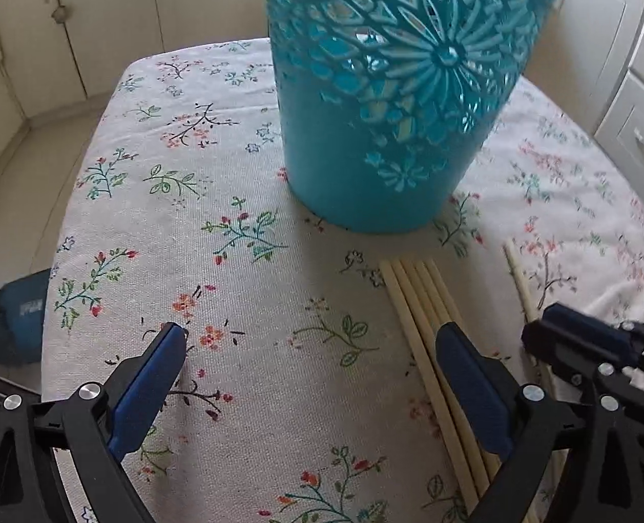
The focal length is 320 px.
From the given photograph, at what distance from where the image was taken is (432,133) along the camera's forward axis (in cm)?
9.8

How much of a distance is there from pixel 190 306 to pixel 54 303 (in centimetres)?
7.8

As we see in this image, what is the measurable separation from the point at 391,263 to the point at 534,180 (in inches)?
5.86

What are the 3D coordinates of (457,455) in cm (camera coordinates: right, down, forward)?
(5.4, 7.8, 10.1)

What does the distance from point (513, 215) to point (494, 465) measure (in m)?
0.15

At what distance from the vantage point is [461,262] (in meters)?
0.15

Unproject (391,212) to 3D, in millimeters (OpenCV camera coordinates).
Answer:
(32, -22, 141)

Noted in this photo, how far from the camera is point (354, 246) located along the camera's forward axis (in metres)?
0.15

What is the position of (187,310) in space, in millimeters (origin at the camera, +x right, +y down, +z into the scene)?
(-57, 22, 126)

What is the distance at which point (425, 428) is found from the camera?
0.354ft

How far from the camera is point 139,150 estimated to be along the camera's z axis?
0.18 m

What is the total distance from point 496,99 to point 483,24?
0.115 ft

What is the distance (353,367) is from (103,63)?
48.81 inches

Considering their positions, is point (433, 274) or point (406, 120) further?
point (433, 274)

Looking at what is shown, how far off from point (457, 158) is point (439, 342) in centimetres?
7.2

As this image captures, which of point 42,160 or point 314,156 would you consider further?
point 42,160

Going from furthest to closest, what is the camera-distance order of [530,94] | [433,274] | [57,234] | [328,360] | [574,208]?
[57,234]
[530,94]
[574,208]
[433,274]
[328,360]

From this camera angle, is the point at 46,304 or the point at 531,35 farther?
the point at 46,304

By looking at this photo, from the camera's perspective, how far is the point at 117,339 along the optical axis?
114 mm

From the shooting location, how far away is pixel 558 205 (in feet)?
0.60

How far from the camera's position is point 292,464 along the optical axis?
0.10 metres

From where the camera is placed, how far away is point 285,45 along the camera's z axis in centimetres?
9.1

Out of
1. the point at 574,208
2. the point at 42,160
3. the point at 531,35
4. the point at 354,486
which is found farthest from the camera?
the point at 42,160
